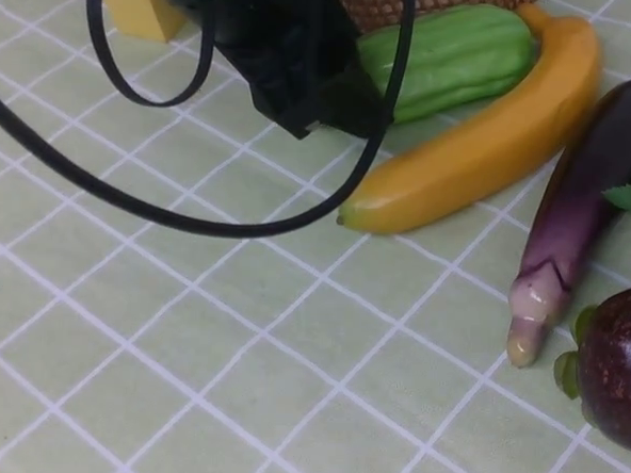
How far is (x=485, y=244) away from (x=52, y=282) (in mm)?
206

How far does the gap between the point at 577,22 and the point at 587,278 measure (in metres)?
0.150

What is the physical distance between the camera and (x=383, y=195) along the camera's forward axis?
445 mm

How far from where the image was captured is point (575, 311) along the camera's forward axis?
0.416 m

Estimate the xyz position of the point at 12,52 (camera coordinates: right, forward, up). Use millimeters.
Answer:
(-178, 598, 110)

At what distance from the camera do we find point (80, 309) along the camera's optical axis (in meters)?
0.465

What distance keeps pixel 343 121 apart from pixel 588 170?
11.5 centimetres

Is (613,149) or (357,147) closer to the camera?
(613,149)

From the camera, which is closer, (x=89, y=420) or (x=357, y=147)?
(x=89, y=420)

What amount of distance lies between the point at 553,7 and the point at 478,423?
0.902 feet

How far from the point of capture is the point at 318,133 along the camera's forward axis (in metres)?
0.513

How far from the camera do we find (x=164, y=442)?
412 mm

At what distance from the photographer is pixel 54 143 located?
1.774 feet

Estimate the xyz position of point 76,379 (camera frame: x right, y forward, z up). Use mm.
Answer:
(-103, 440, -62)

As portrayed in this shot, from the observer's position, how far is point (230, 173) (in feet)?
1.657

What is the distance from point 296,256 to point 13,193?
16.0 cm

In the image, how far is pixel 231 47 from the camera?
0.414 metres

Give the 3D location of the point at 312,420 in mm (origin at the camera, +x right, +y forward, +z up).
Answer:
(-1, 406, -76)

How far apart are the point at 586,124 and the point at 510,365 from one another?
12.3 centimetres

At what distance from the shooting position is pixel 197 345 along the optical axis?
0.440m
